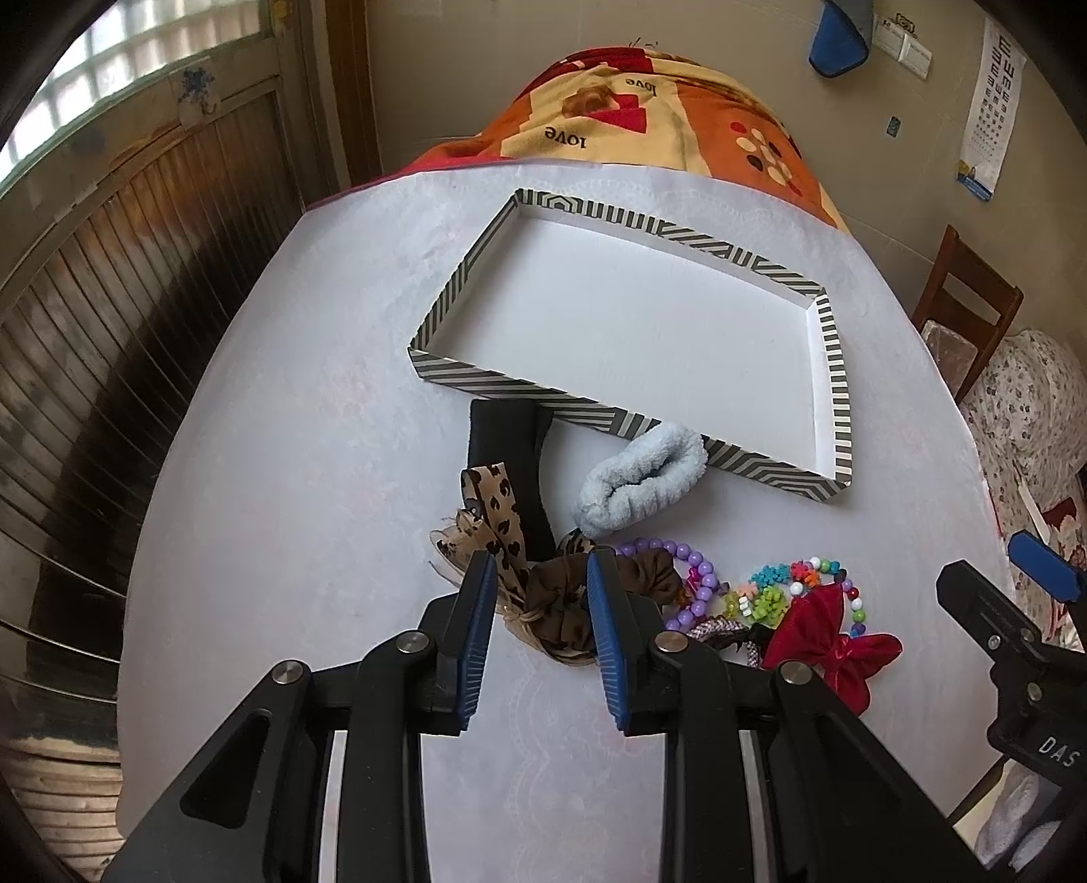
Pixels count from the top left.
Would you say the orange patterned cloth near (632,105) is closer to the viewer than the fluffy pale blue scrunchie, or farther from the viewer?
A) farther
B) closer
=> A)
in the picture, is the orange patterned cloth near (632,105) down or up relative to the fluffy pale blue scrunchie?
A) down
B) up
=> B)
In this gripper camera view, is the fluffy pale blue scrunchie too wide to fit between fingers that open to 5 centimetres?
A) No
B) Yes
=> A)
